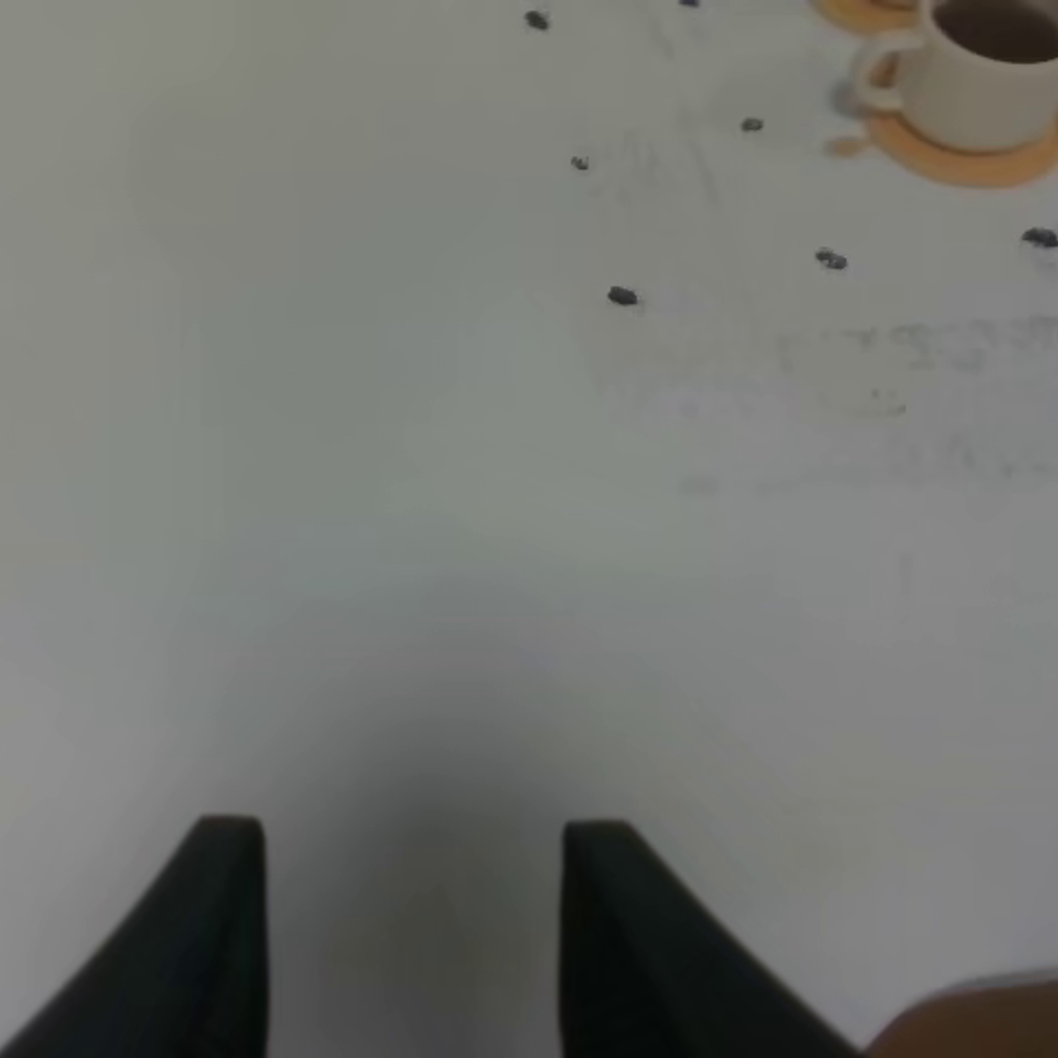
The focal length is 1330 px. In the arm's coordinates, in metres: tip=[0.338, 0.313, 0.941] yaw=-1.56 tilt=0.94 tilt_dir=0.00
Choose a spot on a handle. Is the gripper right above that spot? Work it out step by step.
Handle: at (878, 98)
Going straight down, the gripper lands: below the image
Offset right in the image ≈ 0.168 m
Offset up in the image ≈ 0.323 m
Image right, in the arm's axes = (cos(yaw), sin(yaw)) = (cos(-1.56), sin(-1.56)) = (0.011, -1.000)
Image up, in the arm's axes = (-sin(yaw), cos(yaw)) = (1.000, 0.011)
Move = offset right × image right + offset up × image up = 0.168 × (0.011, -1.000) + 0.323 × (1.000, 0.011) = (0.325, -0.164) m
New position = tip + move = (0.338, 0.313) + (0.325, -0.164) = (0.663, 0.149) m
Distance to move = √(0.325² + (-0.164)²) = 0.364 m
Lined up (within 0.02 m)? 0.364 ≥ 0.02, so no
